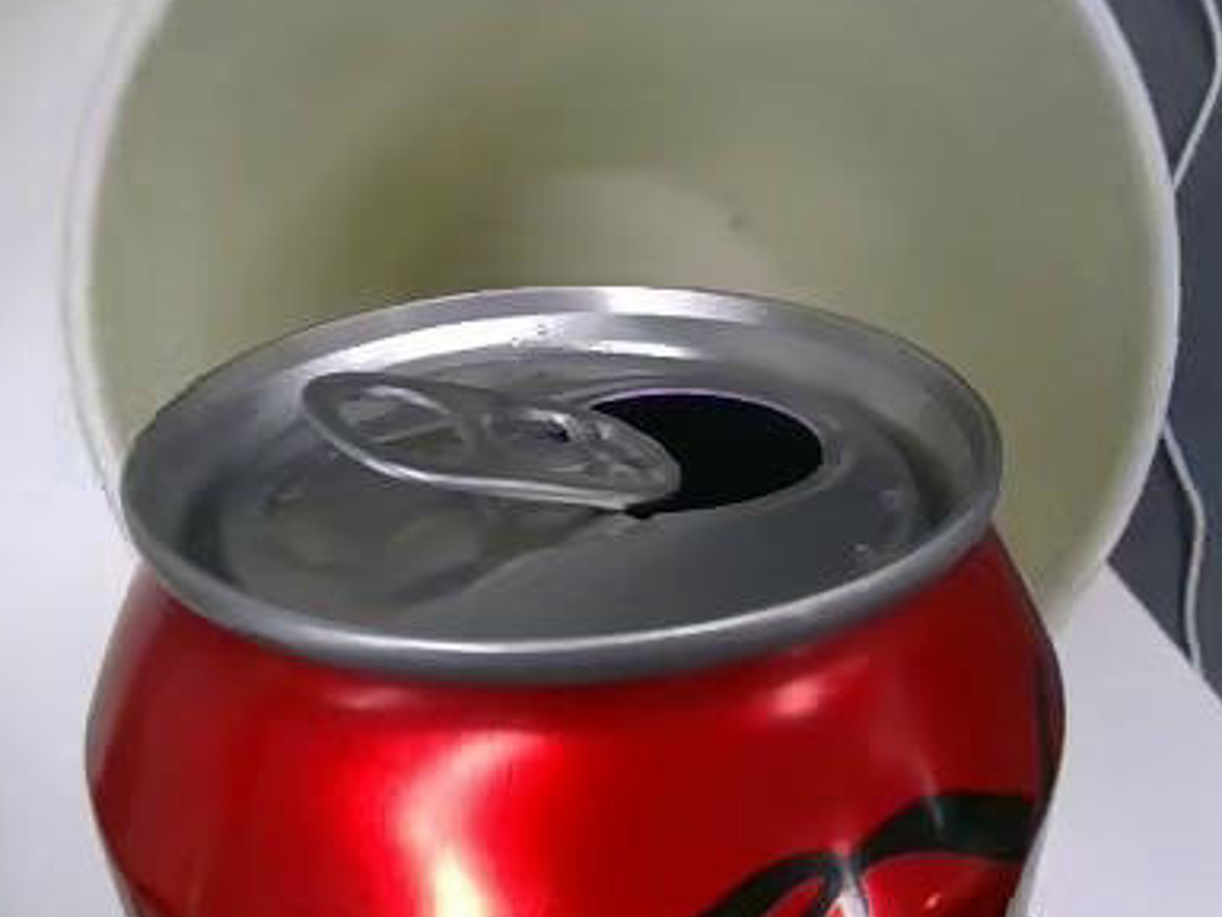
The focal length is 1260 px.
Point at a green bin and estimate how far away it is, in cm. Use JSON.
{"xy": [647, 46], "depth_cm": 34.2}
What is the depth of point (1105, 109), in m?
0.239
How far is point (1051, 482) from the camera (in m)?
0.249
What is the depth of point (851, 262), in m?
0.378
